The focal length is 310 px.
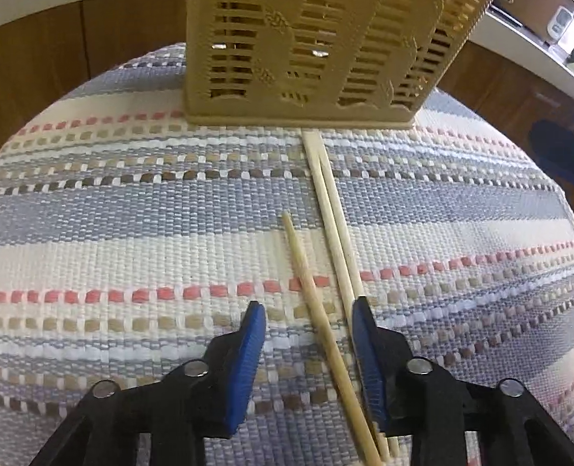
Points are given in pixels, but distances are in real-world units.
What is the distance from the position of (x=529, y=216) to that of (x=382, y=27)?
0.22 metres

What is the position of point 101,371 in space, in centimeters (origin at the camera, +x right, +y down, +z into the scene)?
(-8.7, 6.3, 11.6)

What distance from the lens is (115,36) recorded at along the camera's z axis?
22.1 cm

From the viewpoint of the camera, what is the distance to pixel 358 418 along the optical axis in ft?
0.41

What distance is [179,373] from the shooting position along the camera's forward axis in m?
0.08

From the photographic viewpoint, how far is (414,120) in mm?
240

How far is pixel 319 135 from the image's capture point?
20.5 centimetres

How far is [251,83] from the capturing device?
0.581 feet

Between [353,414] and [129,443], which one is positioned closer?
[129,443]

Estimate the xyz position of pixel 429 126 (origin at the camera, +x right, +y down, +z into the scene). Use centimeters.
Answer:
(12.7, -9.7, 25.1)

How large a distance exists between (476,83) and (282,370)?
52.2 centimetres

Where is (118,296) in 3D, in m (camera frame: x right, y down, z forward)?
(-0.082, 0.031, 0.134)

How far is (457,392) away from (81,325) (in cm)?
15.4

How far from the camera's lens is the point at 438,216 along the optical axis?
0.20 m

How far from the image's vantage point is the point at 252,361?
0.10 m

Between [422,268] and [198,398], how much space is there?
0.489 feet

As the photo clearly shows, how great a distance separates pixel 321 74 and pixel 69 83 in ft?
0.86

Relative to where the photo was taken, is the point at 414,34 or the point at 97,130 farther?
the point at 97,130

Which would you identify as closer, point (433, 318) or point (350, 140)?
point (433, 318)

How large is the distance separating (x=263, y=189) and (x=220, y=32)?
0.310 feet

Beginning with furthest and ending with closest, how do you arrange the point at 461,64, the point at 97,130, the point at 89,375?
the point at 461,64
the point at 97,130
the point at 89,375

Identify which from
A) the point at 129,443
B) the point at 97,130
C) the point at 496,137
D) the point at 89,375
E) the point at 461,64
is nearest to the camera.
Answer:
the point at 129,443

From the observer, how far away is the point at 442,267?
0.18m
